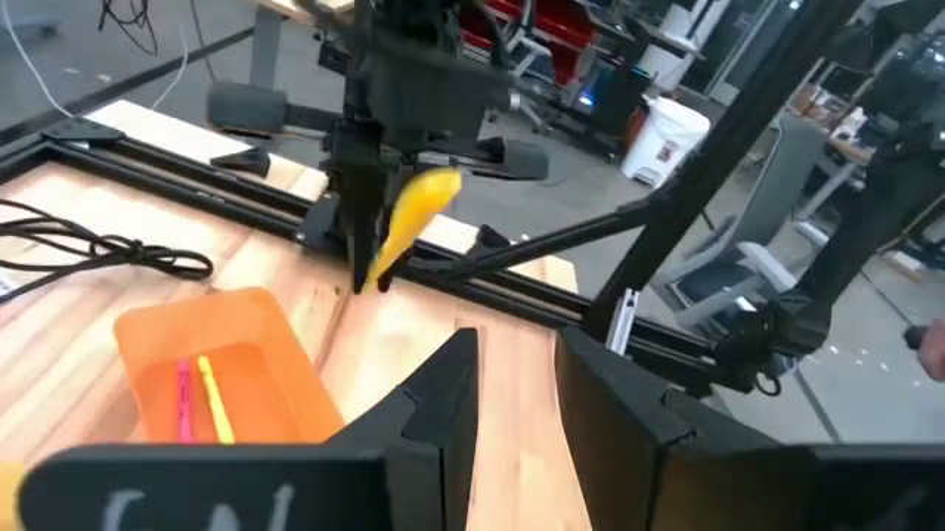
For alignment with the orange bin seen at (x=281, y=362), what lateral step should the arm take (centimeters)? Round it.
20 left

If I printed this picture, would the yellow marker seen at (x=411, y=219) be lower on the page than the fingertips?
no

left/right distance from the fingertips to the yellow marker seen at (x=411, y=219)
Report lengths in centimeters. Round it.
5 left

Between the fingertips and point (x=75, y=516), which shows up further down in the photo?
point (x=75, y=516)

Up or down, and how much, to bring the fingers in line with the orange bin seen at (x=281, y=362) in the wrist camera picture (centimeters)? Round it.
19 down

